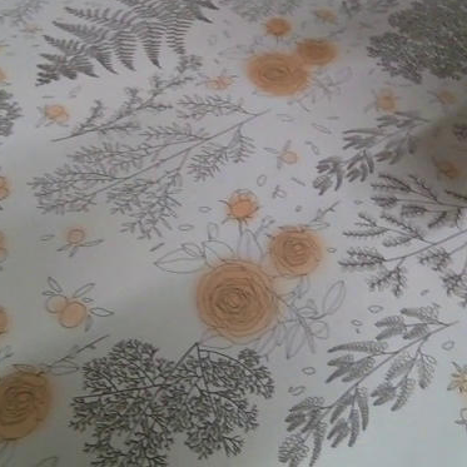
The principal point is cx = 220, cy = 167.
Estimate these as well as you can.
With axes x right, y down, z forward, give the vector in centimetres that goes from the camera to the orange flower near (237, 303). (0.8, 6.6, 23.8)
